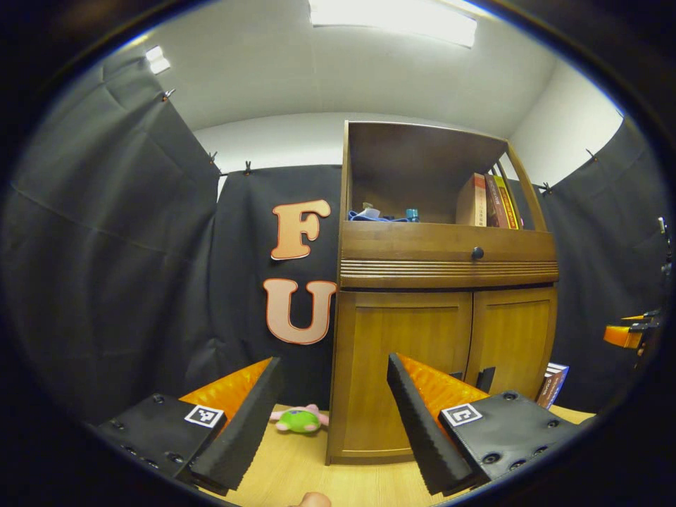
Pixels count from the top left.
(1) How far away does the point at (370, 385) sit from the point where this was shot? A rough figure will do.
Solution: 0.37 meters.
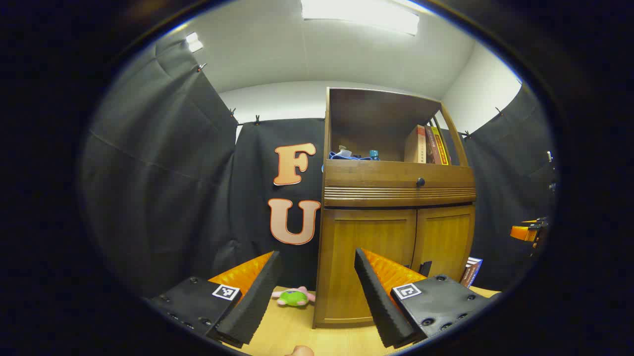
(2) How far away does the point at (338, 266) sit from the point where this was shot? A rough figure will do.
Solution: 0.38 meters.
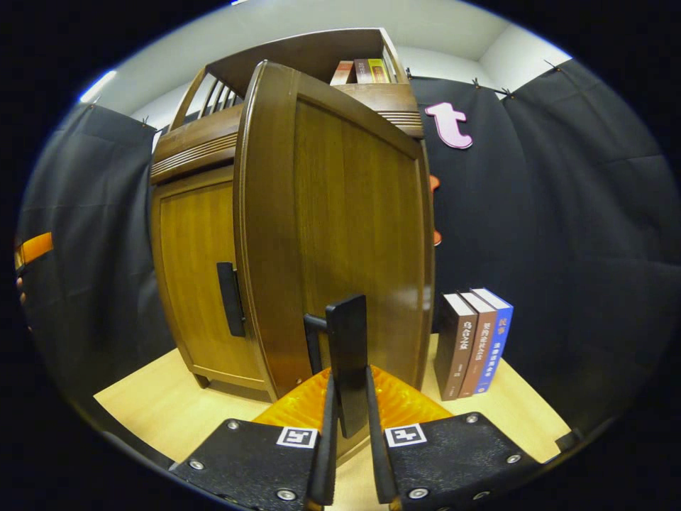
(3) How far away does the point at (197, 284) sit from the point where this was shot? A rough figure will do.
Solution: 0.41 meters.
